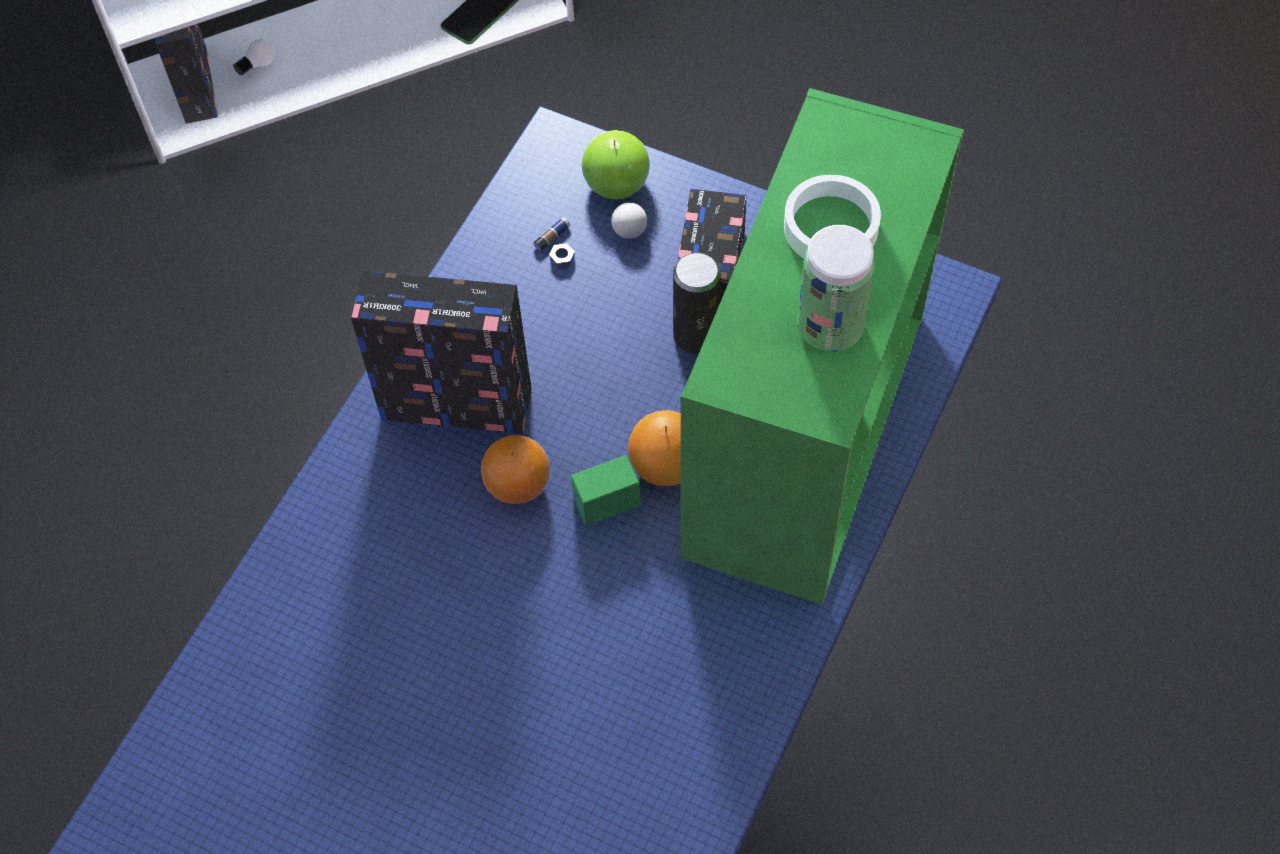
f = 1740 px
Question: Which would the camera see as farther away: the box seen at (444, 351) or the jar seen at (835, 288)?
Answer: the box

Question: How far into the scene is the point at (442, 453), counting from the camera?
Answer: around 1.96 m

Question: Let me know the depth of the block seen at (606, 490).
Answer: around 1.87 m

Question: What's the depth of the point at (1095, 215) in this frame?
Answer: around 3.03 m

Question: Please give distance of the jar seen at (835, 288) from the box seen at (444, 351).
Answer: around 0.49 m

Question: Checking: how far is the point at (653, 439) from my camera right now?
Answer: around 1.88 m

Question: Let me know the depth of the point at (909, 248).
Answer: around 1.67 m

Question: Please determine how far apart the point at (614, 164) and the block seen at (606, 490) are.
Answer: around 0.43 m

